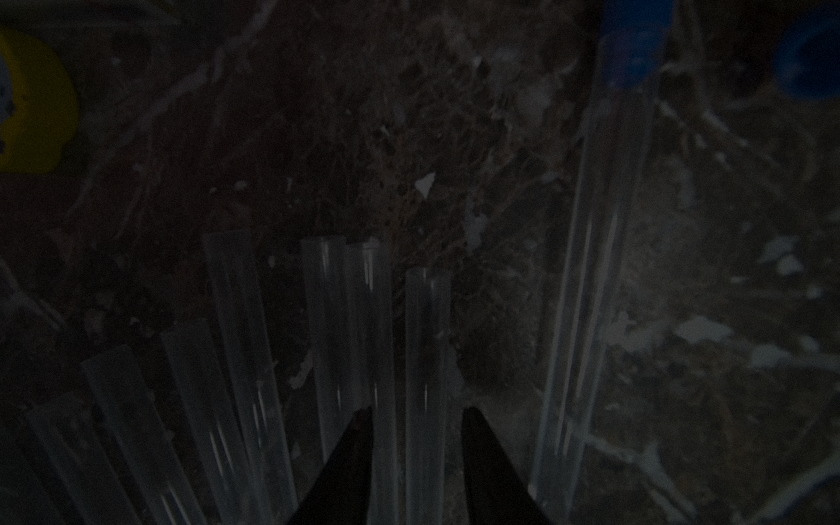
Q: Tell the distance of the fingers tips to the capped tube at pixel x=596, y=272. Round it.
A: 0.07 meters
